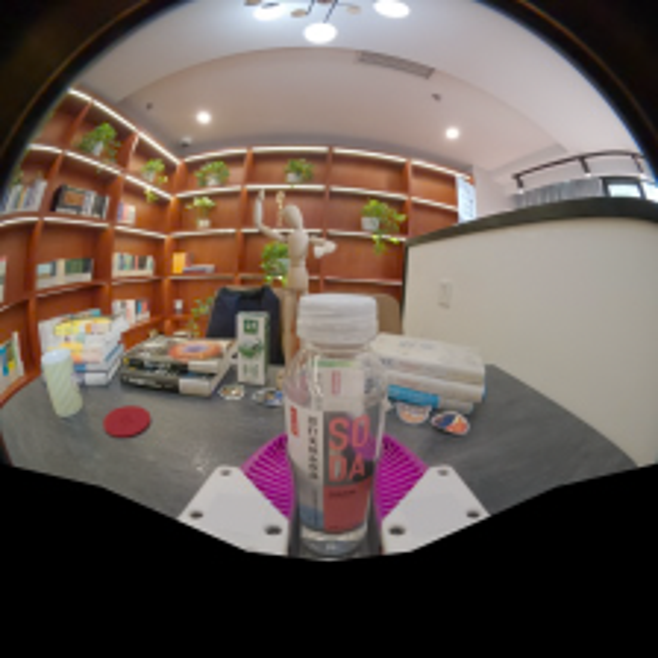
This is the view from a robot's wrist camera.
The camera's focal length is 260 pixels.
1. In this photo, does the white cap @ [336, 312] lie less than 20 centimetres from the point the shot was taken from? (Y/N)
Y
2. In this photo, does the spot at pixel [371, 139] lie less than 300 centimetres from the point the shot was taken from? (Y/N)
Y
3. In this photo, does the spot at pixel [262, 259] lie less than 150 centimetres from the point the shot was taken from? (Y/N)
N
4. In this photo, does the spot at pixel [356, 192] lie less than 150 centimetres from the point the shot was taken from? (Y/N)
N
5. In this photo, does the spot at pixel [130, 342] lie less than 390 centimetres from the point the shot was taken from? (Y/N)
Y
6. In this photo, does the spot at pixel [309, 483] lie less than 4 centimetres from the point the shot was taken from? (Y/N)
N
